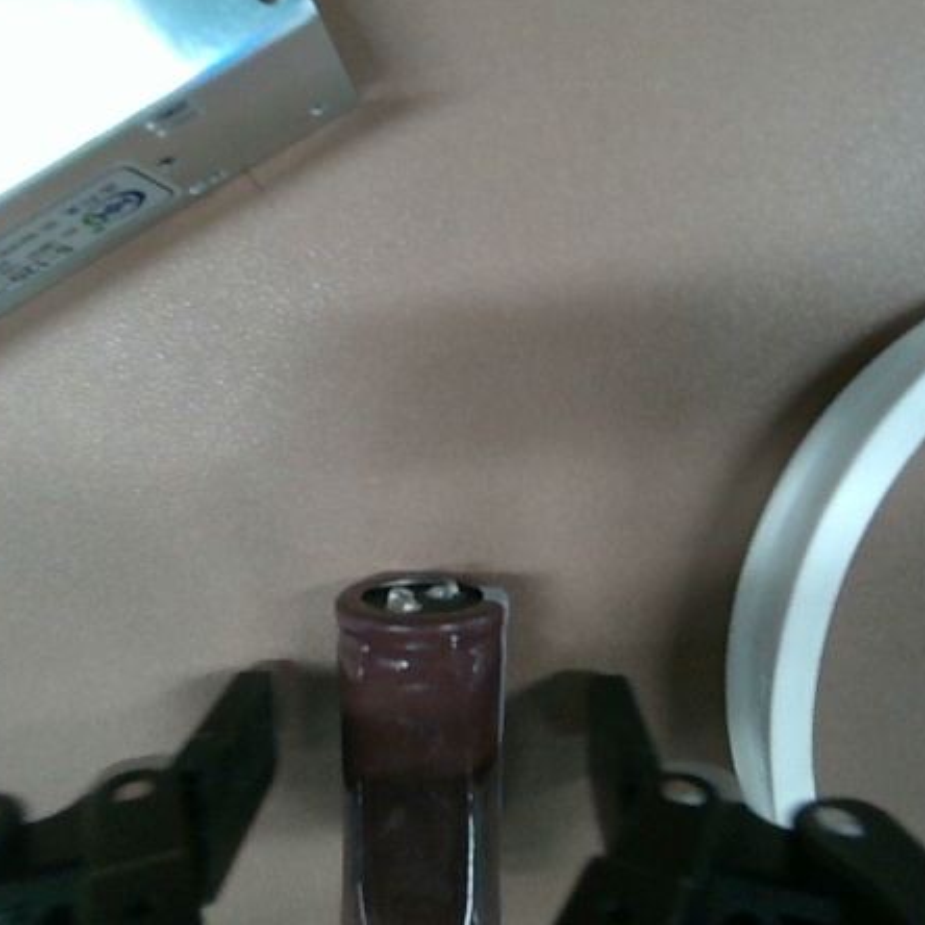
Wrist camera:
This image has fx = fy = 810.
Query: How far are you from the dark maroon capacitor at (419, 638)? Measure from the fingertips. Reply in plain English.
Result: The dark maroon capacitor at (419, 638) sits 0.046 metres from the gripper's fingertips.
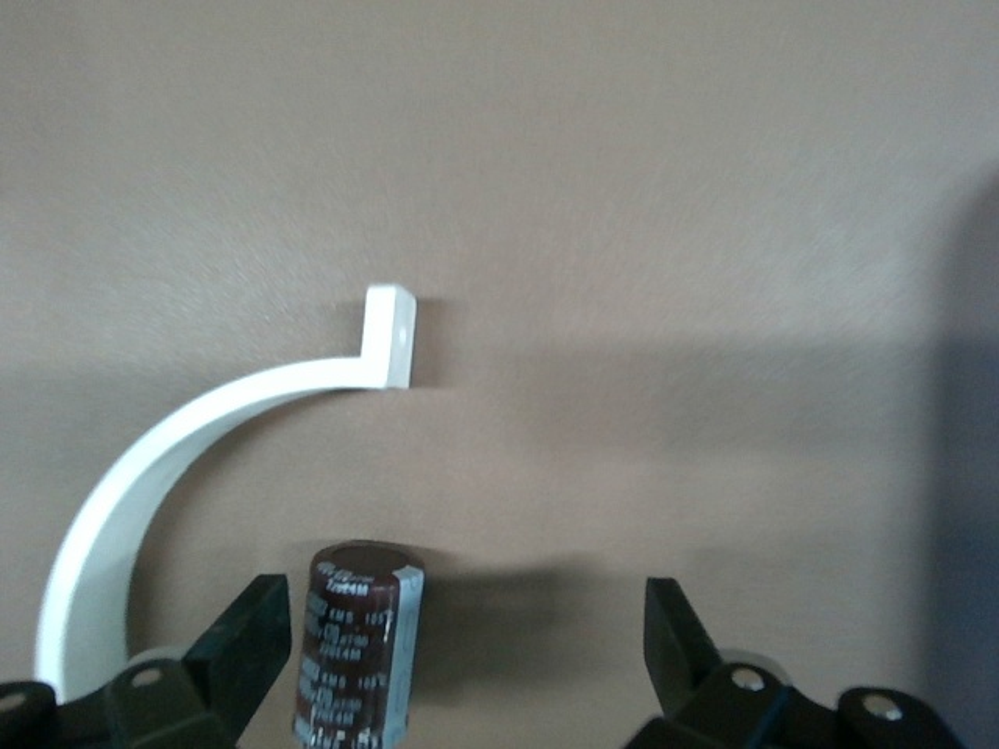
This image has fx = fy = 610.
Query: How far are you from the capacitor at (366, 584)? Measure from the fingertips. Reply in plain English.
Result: The capacitor at (366, 584) sits 0.032 metres from the gripper's fingertips.
